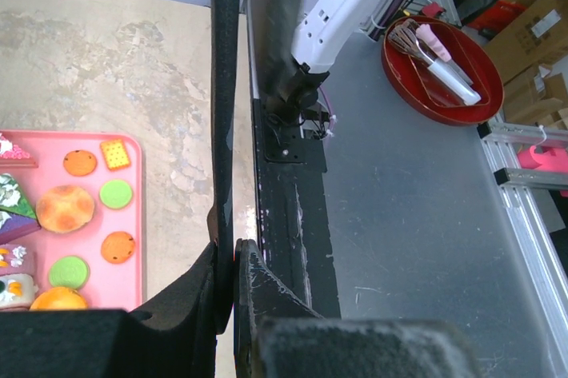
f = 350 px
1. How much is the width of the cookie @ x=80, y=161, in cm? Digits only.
4.4
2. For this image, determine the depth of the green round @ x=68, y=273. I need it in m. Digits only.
0.425
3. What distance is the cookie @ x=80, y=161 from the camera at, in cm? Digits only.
49.0
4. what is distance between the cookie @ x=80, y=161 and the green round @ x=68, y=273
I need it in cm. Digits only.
16.0
